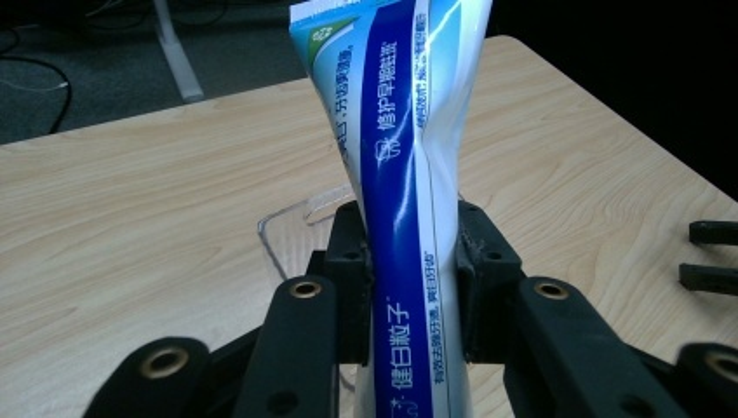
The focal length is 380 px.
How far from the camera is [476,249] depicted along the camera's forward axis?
0.08 metres

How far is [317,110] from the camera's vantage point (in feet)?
1.34

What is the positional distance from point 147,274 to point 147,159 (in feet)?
0.38

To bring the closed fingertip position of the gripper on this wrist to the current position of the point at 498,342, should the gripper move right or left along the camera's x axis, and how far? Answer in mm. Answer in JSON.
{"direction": "right", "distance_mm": 18}

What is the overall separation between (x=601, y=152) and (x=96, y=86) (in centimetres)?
151.1

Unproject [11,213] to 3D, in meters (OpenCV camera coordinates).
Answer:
(-0.270, 0.003, 0.283)

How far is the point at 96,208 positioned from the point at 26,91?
1337 mm

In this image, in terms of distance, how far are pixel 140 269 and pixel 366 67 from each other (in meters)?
0.26

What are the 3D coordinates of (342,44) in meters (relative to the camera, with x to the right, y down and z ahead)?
(-0.006, -0.038, 0.087)

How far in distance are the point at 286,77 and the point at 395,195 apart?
153.2cm

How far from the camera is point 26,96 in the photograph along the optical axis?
1203mm

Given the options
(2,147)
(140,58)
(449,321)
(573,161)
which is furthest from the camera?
(140,58)

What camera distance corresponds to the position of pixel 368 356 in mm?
82

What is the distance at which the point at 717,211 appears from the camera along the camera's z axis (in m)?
0.42

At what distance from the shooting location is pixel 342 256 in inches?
3.09

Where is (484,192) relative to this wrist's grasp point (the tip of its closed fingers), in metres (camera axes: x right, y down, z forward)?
(0.105, -0.024, 0.262)

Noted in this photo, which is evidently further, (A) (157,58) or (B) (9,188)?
(A) (157,58)

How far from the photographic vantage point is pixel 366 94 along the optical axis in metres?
0.08

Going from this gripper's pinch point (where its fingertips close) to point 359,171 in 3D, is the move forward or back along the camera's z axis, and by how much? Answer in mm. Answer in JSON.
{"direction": "back", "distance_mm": 29}

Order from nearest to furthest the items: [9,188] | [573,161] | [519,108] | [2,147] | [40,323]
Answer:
[40,323], [9,188], [2,147], [573,161], [519,108]

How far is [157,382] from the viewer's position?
54mm

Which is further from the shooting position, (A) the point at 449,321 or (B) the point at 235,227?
(B) the point at 235,227

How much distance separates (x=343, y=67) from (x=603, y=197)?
405mm

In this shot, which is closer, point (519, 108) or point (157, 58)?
point (519, 108)

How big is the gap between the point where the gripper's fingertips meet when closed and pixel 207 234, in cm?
23.2

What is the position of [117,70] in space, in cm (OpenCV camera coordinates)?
(-90.3, -49.8, 134.3)

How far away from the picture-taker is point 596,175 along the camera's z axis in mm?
422
